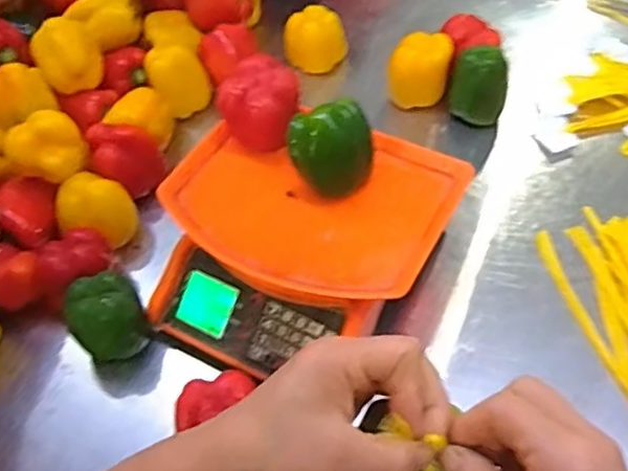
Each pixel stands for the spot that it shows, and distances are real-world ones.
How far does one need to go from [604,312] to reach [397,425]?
19.00 inches

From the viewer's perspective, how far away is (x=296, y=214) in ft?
2.29

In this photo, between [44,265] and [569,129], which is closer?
[44,265]

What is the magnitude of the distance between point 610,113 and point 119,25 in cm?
69.7

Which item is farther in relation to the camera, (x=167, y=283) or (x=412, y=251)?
(x=167, y=283)

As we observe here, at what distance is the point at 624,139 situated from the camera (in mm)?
859

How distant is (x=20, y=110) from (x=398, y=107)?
512 mm

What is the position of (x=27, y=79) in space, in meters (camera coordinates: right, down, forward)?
(-0.377, -0.206, 0.880)

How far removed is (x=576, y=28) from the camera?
3.287 ft

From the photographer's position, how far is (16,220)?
2.548ft

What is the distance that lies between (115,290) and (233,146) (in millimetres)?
207

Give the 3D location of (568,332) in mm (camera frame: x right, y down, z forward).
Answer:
(275, 104, 693)

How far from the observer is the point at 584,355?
0.67 m

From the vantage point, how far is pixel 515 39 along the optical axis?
991 millimetres

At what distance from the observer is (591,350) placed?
2.211 feet

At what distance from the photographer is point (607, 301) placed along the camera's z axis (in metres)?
0.72

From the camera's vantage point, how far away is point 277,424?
315 millimetres

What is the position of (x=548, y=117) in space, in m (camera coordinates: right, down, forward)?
(0.323, -0.162, 0.887)

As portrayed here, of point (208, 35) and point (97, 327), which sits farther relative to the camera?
point (208, 35)

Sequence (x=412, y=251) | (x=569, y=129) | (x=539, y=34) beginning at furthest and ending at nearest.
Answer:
(x=539, y=34), (x=569, y=129), (x=412, y=251)

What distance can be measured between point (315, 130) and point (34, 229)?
37.7cm

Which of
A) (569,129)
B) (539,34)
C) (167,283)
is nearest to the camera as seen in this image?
(167,283)

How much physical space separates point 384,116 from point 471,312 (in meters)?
0.33
